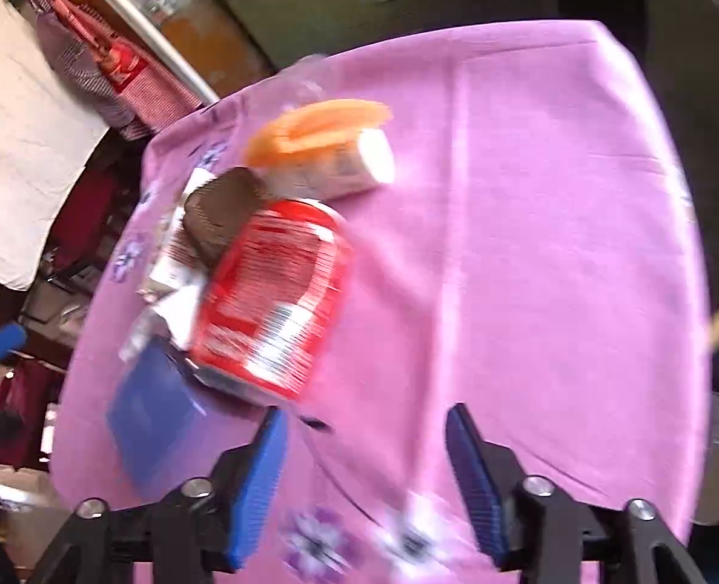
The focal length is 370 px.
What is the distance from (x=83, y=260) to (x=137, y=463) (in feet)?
5.308

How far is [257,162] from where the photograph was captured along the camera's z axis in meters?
0.253

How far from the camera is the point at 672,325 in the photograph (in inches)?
5.33

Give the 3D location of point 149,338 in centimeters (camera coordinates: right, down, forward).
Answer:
(-13.3, 2.7, 20.8)

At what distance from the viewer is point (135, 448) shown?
0.582 ft

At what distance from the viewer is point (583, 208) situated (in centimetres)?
18.3

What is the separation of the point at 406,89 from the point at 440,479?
1.004 ft

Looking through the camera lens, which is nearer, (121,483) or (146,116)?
(121,483)

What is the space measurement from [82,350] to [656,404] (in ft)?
1.763

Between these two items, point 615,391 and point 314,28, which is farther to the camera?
point 314,28

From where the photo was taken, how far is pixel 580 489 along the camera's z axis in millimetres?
127

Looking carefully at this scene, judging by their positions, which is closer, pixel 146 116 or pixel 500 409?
pixel 500 409

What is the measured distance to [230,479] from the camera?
0.077 m

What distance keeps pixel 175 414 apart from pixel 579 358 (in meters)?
0.207

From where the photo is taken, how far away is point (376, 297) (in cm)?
21.6

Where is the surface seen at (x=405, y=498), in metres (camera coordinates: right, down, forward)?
(0.022, 0.099, 0.159)

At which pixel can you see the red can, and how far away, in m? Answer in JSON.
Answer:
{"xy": [274, 294], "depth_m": 0.187}

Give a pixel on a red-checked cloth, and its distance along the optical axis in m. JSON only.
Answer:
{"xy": [110, 71], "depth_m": 0.867}

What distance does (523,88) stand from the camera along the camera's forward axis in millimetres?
241
